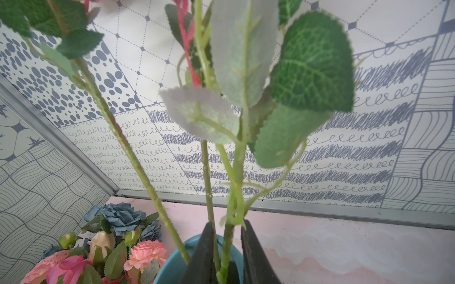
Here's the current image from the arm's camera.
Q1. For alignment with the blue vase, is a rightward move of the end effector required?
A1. Nope

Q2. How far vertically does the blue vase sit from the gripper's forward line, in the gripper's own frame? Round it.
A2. 0.05 m down

